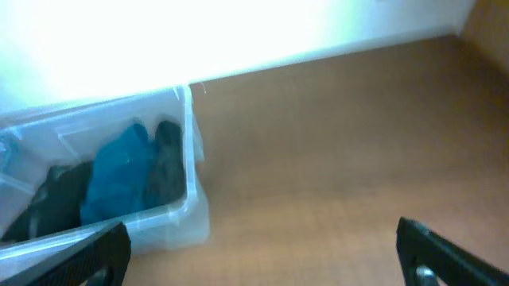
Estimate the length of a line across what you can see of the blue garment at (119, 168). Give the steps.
Actual span ≈ 16.9 cm
Edge pixels: (111, 218), (127, 128)
Apparent span = √((127 - 111)² + (218 - 128)²) = 91 px
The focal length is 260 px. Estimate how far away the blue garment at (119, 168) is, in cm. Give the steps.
Depth = focal length × actual span / apparent span = 260 × 16.9 / 91 = 48.3 cm
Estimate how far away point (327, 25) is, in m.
0.655
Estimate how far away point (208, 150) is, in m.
0.545
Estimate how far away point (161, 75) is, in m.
0.718
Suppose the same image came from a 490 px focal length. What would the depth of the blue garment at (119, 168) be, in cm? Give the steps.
Depth = focal length × actual span / apparent span = 490 × 16.9 / 91 = 91.0 cm
